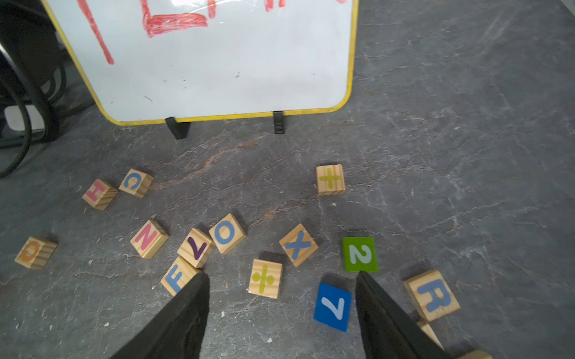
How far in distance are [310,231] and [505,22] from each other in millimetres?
409

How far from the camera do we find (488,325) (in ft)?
0.568

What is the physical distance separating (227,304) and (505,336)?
248mm

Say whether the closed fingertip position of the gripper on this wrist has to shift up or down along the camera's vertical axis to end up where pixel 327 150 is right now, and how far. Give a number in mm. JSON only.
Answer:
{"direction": "up", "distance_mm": 80}

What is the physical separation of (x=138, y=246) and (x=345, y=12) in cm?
33.3

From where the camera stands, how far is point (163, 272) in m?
0.233

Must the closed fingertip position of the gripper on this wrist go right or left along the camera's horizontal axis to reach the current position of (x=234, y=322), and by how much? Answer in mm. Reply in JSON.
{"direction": "left", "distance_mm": 49}

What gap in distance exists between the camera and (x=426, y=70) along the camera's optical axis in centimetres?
28.4

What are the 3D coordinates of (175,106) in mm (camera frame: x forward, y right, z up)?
(278, -148, 86)

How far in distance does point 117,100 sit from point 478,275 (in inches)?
18.24

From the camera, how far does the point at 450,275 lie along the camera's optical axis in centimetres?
19.0

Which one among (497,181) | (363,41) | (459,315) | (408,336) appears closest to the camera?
(408,336)

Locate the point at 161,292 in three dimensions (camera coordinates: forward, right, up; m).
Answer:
(0.225, -0.136, -0.123)

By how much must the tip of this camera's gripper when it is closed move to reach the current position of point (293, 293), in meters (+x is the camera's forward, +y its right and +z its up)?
(0.109, 0.011, -0.062)

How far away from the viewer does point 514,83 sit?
257 millimetres

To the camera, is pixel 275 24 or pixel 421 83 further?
pixel 421 83

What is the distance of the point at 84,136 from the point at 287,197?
364 millimetres

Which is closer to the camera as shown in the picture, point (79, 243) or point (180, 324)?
point (180, 324)

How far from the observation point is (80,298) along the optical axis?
0.774 ft

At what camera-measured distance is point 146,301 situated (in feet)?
0.733

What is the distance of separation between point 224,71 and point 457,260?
1.035 ft

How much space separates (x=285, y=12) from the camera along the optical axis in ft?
0.701

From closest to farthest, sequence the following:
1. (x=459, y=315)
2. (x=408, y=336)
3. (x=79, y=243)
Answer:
(x=408, y=336) < (x=459, y=315) < (x=79, y=243)

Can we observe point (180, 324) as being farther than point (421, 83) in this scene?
No

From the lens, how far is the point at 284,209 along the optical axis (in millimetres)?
239

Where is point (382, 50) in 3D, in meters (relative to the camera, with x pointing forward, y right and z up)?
(0.310, 0.154, 0.178)

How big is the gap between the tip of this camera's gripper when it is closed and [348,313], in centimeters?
12.1
